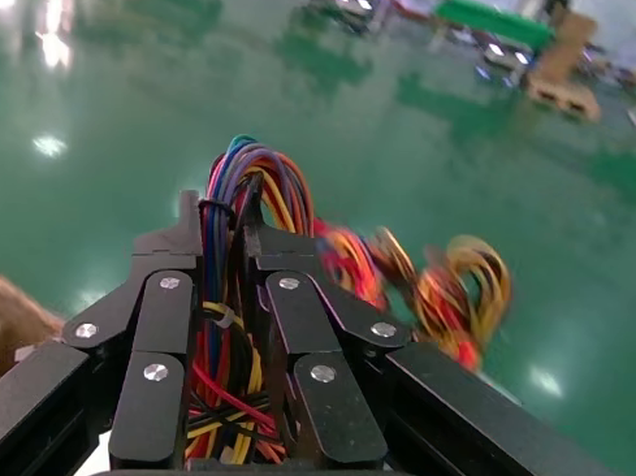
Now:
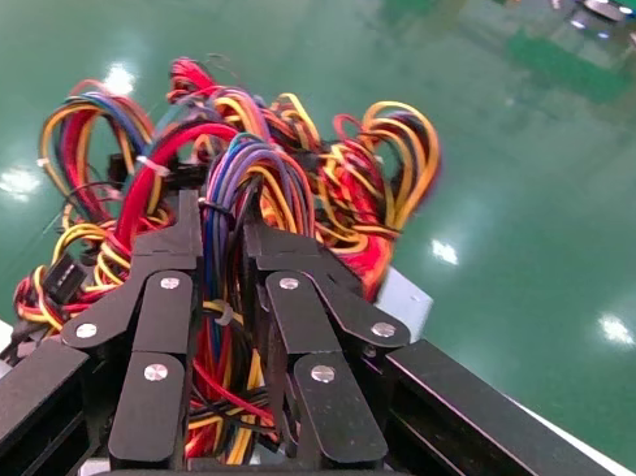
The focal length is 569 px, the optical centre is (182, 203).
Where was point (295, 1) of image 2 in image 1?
[364, 128]
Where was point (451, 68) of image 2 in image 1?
[529, 187]
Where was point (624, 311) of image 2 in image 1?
out of view
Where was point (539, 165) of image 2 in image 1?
out of view
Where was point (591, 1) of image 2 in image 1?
out of view
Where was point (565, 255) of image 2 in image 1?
out of view
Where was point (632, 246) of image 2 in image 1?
out of view
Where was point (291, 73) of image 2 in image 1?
[365, 196]
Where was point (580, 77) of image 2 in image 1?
out of view
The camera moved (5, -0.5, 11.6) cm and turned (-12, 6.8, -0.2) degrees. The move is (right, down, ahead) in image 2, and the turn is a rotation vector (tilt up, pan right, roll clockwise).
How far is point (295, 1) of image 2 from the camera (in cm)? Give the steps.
Match in image 1: (364, 128)
Lens distortion: small
Corrected for the turn = (364, 128) rotated by (12, -6.8, 0.2) degrees = (299, 6)
Shift in y = 6 − 1 = 5 px, too small to triangulate
Depth by eye ≈ 361.6 cm
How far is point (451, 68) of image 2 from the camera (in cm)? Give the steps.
Match in image 1: (529, 187)
Lens distortion: small
Corrected for the turn = (529, 187) rotated by (12, -6.8, 0.2) degrees = (450, 71)
Shift in y = 71 − 68 = 3 px, too small to triangulate
Depth by eye ≈ 351.4 cm
